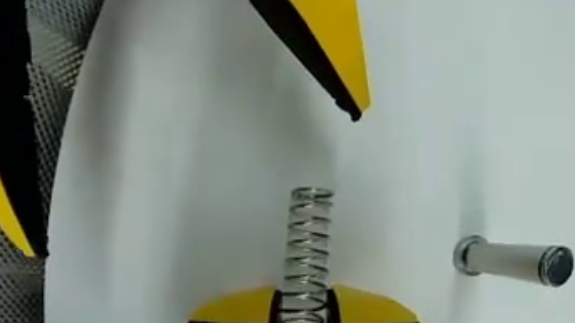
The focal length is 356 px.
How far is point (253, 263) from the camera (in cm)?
13.0
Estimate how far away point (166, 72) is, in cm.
15.2
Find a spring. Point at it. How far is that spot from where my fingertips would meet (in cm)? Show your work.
Where the fingertips would meet: pixel (302, 299), depth ≈ 12.5 cm
Spring: pixel (310, 245), depth ≈ 12.8 cm
Forward = object depth - fingertip depth = 12.8 - 12.5 = 0.3 cm
Right of the fingertips ≈ 0.3 cm
Down from the fingertips ≈ -2.2 cm
Straight-line distance = √(forward² + right² + down²) = √(0.3² + 0.3² + (-2.2)²) = 2.2 cm
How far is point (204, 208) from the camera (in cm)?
13.6
